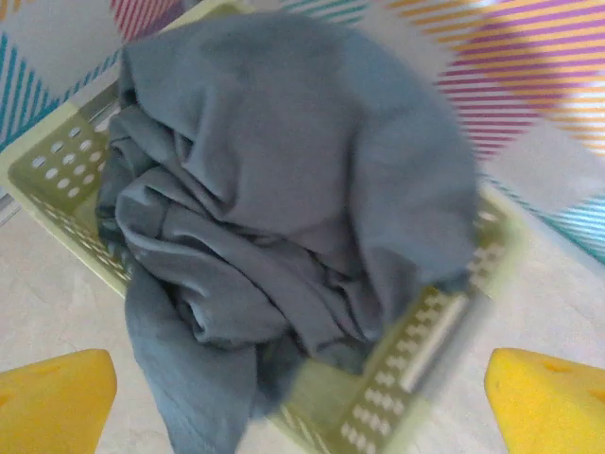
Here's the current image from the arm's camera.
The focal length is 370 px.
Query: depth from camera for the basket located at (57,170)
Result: 250 mm.
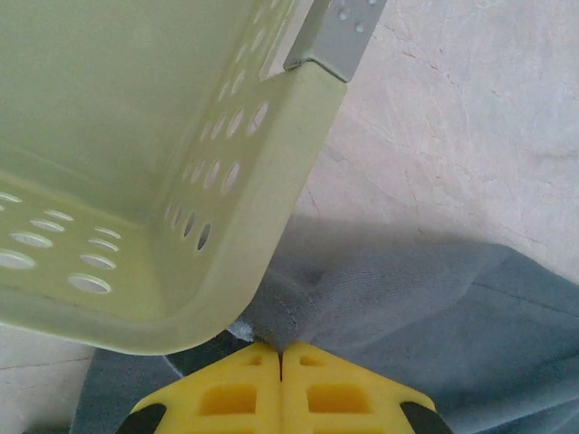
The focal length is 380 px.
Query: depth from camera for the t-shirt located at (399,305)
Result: 185 mm.
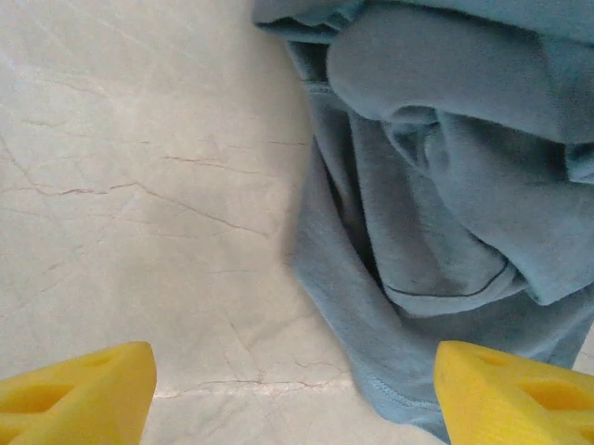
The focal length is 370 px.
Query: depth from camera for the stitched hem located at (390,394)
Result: 165 mm.
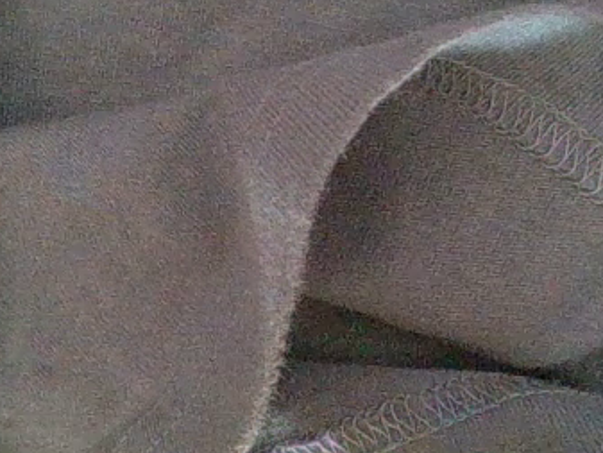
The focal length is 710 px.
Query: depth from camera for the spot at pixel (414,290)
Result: 110 mm.
